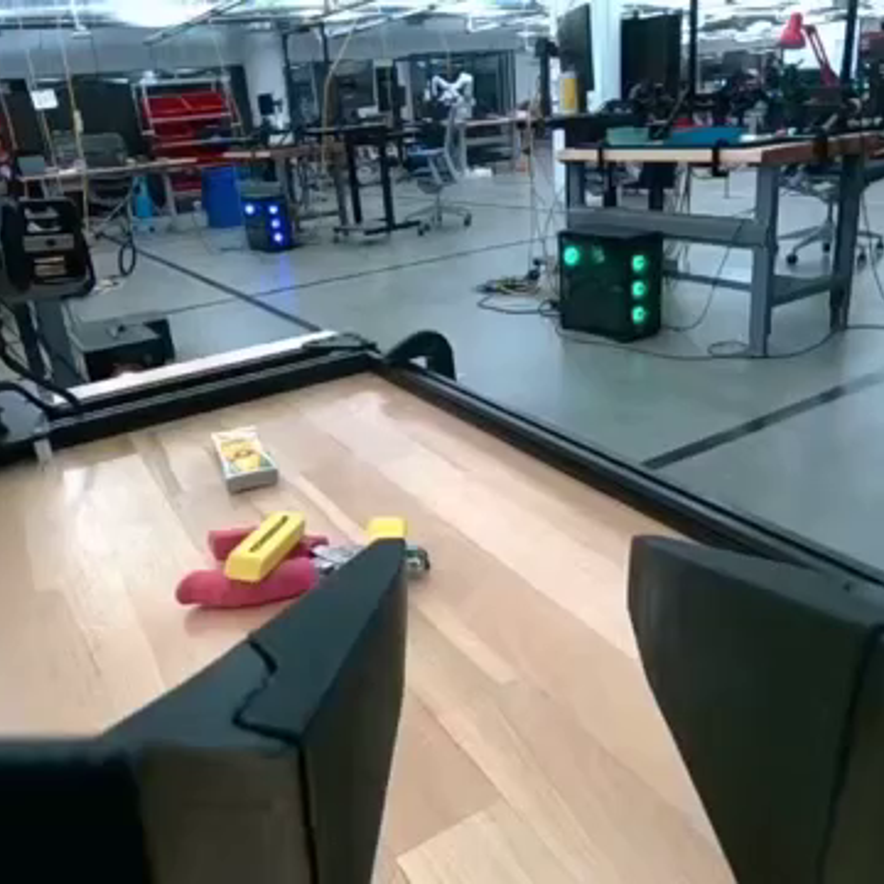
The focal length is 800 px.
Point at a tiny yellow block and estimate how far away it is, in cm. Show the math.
Location: (273, 538)
Edge pixels: (233, 579), (298, 514)
Span in pixels = √((298 − 233)² + (579 − 514)²) = 92 px
Real span ≈ 5.3 cm
Distance from the camera = focal length × real span / span in pixels = 800 × 5.3 / 92 = 46.1 cm
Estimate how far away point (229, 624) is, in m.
0.421
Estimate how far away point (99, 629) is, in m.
0.426
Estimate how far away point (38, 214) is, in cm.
50.6
